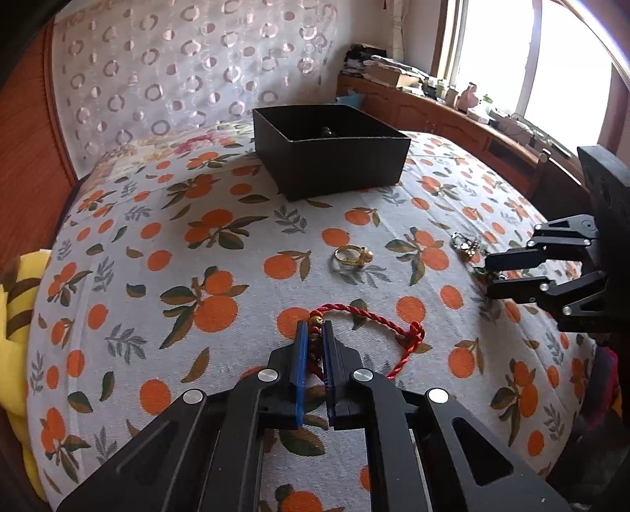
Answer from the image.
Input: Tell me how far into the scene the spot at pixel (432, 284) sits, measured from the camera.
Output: 16.1 cm
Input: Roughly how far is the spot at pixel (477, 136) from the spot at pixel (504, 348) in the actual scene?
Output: 138.4 cm
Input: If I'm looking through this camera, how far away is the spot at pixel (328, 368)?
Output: 8.6 cm
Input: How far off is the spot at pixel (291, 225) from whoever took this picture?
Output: 18.8 cm
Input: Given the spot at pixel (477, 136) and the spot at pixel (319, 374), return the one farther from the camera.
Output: the spot at pixel (477, 136)
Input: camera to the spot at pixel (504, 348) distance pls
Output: 12.8 cm
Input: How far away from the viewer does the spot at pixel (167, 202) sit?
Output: 20.1 cm
